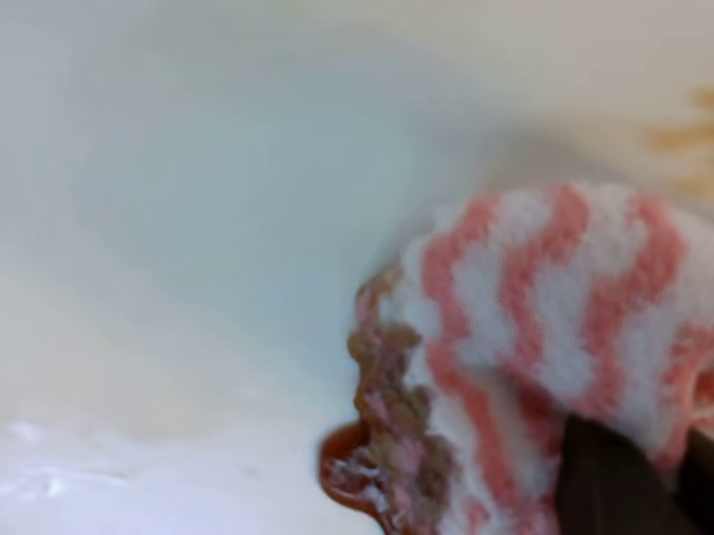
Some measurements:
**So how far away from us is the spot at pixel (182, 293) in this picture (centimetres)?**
Estimated at 15 centimetres.

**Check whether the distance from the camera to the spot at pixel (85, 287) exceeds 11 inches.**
Nope.

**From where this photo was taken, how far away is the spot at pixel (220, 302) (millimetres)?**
That's 145 millimetres.

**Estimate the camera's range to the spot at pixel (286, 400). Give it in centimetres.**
I'd estimate 15 centimetres.

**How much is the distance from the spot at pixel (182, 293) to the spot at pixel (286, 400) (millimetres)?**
I get 32 millimetres.

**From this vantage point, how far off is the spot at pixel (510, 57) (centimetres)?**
It's 12 centimetres away.

